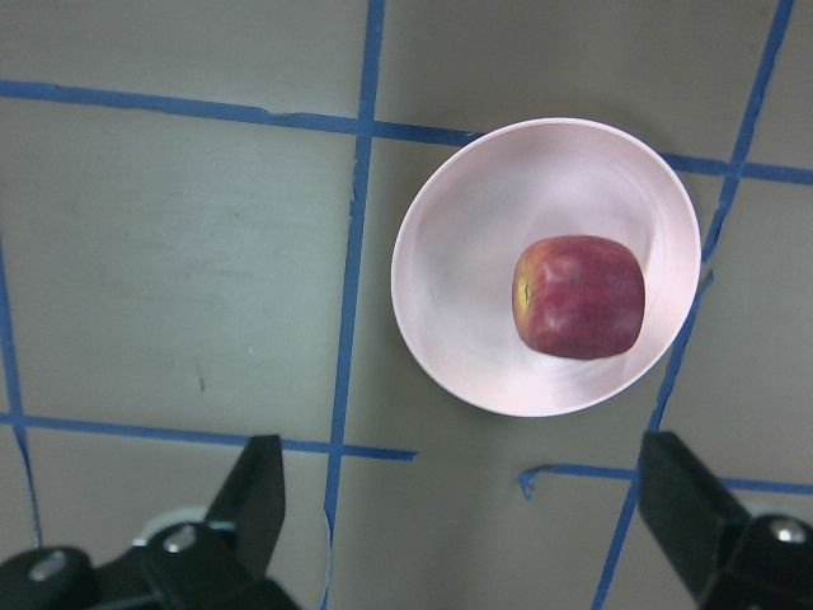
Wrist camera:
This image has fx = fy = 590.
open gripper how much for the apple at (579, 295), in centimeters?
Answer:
~7.4 cm
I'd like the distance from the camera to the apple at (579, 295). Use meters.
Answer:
~0.322 m
